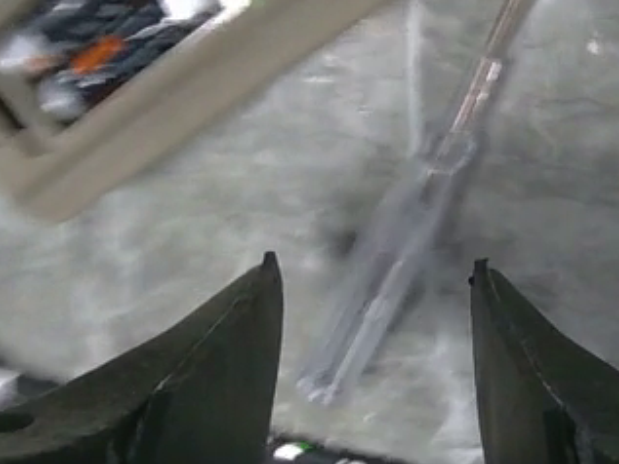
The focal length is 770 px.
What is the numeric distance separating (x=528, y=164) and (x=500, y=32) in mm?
26

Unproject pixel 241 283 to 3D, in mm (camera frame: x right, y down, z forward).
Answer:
(-12, 9, 137)

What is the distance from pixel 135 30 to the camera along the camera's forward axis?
0.440 ft

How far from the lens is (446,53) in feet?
0.451

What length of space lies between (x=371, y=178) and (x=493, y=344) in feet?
0.181

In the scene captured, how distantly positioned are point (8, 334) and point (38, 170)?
74 mm

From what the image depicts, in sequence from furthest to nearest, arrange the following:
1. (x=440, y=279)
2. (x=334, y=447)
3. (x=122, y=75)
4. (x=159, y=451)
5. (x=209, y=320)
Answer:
(x=334, y=447), (x=440, y=279), (x=122, y=75), (x=209, y=320), (x=159, y=451)

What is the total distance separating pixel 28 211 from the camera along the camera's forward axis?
0.162 metres

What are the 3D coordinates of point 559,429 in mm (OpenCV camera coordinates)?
(24, 19, 71)

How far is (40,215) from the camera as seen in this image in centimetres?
16.2

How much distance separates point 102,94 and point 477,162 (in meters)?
0.070

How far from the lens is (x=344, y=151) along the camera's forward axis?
6.06 inches

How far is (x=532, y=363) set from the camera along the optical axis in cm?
9.3

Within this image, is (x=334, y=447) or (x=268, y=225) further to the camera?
(x=334, y=447)

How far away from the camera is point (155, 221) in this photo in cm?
17.9

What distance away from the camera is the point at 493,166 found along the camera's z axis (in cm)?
14.5

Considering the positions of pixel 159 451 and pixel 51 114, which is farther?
pixel 51 114

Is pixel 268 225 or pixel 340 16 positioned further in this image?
pixel 268 225

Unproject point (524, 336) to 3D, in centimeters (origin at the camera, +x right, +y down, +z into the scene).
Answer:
(2.9, 1.4, 10.4)

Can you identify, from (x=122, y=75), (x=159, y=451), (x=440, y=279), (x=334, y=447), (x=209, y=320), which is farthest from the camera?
(x=334, y=447)

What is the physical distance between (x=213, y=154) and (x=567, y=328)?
0.271 feet

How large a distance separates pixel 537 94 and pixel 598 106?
1.1 cm

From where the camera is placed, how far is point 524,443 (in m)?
0.081
